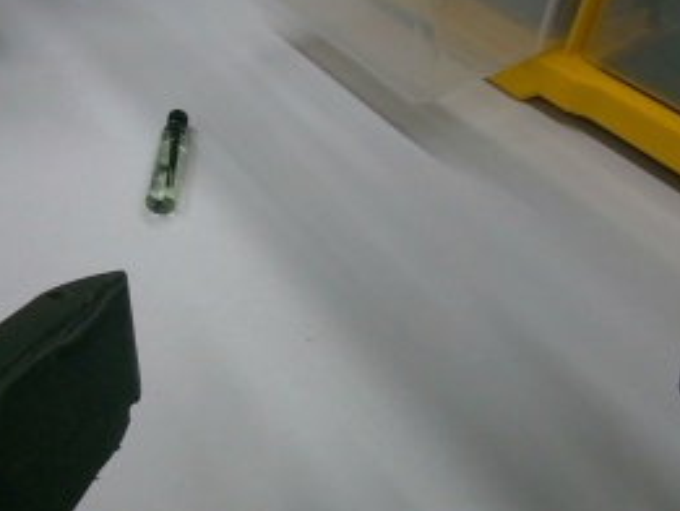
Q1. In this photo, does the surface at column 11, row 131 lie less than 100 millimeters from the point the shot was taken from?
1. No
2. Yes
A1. 1. No

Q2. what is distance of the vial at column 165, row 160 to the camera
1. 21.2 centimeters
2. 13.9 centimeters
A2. 1. 21.2 centimeters

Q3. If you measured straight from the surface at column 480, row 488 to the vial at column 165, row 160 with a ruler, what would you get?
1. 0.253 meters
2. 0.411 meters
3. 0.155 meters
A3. 3. 0.155 meters

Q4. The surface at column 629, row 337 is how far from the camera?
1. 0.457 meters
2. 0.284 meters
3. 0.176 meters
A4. 3. 0.176 meters

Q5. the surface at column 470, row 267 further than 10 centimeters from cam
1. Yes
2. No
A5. 1. Yes

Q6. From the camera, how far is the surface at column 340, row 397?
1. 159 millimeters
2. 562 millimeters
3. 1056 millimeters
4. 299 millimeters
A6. 1. 159 millimeters

